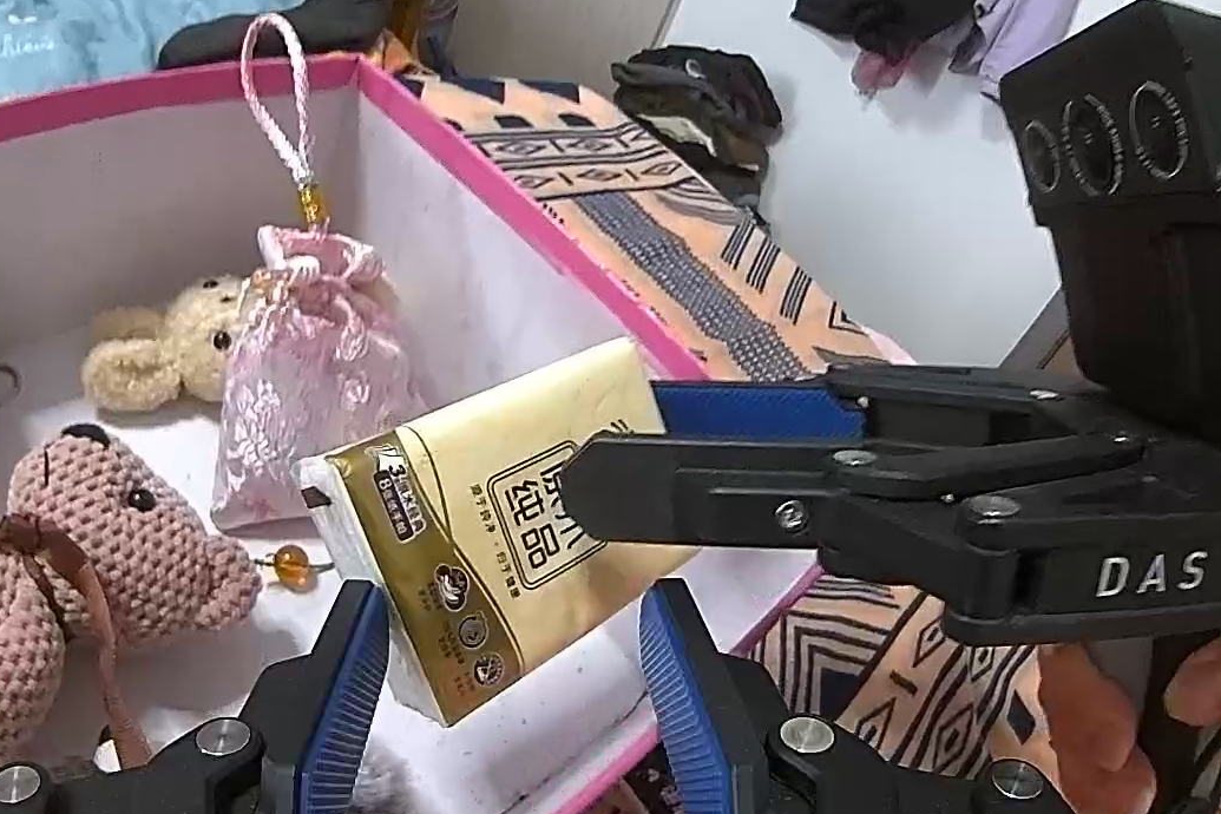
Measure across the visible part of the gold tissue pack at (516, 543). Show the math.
Real size ≈ 5.1 cm
Edges: (460, 400), (559, 652)
Size in pixels = √((559 - 460)² + (652 - 400)²) = 271 px
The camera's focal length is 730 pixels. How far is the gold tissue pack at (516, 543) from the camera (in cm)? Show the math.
Depth = focal length × real size / size in pixels = 730 × 5.1 / 271 = 13.7 cm
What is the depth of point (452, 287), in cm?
25.2
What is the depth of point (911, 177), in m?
1.313
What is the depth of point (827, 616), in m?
0.285
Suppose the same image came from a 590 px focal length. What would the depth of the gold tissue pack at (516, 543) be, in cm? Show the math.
Depth = focal length × real size / size in pixels = 590 × 5.1 / 271 = 11.1 cm
